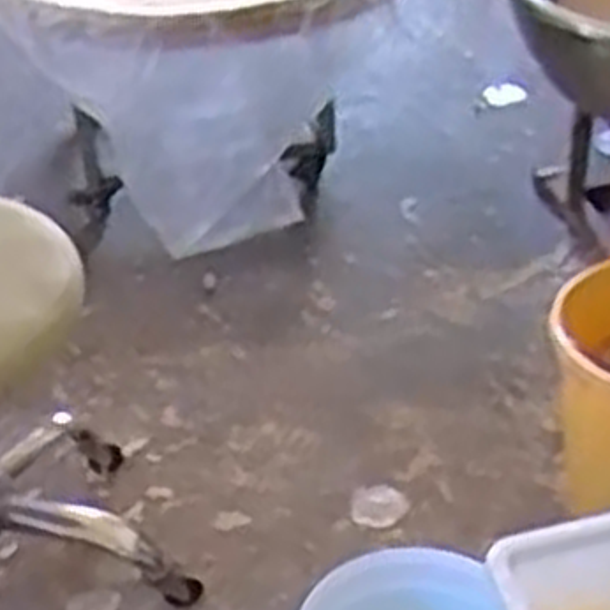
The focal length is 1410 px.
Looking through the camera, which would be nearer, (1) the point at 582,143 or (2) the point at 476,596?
(2) the point at 476,596

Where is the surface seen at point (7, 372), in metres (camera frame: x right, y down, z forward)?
(-0.274, 0.062, 1.285)

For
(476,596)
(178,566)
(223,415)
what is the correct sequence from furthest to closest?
1. (223,415)
2. (178,566)
3. (476,596)

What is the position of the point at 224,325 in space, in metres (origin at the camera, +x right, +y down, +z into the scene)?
(-0.119, 0.030, 2.082)

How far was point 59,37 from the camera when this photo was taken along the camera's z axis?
1.934 metres

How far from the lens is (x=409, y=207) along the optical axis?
227.9 centimetres

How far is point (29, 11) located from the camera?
6.398ft

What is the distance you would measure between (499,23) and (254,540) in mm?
1042

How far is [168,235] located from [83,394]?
0.818ft

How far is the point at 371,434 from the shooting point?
1.833 metres

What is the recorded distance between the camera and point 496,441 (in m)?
1.768

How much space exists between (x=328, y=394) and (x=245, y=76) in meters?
0.447

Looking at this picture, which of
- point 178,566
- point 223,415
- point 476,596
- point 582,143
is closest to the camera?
point 476,596

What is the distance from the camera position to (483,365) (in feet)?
6.219

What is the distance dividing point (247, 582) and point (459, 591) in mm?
350

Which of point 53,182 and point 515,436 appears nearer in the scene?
point 515,436

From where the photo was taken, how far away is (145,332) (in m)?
2.052

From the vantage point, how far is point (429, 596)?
53.35 inches

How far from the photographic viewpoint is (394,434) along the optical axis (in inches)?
71.92

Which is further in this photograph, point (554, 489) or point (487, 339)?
point (487, 339)

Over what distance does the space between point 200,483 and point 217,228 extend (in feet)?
1.166

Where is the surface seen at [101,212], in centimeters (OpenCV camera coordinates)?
(-33.5, -15.2, 232.0)

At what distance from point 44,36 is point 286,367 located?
561 millimetres
